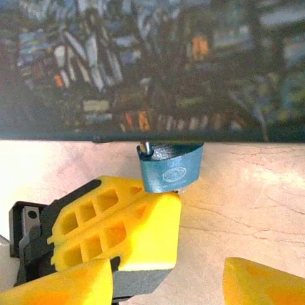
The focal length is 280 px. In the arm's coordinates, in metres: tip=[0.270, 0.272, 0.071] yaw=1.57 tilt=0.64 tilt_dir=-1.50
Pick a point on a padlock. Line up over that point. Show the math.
Padlock: pixel (169, 169)
Where the gripper would land: (241, 189)
Gap right in the picture ≈ -0.018 m
Gap up in the picture ≈ 0.021 m
Picture right, in the arm's axes = (cos(yaw), sin(yaw)) = (cos(1.57), sin(1.57)) = (0.001, 1.000)
Picture up, in the arm's axes = (-sin(yaw), cos(yaw)) = (-1.000, 0.001)
Move = gap right × picture right + gap up × picture up = -0.018 × (0.001, 1.000) + 0.021 × (-1.000, 0.001) = (-0.021, -0.018) m
Goal = tip + move = (0.270, 0.272) + (-0.021, -0.018) = (0.249, 0.254) m
Distance to move = √((-0.021)² + (-0.018)²) = 0.028 m
Lined up before the move (within 0.02 m)? 0.028 ≥ 0.02, so no
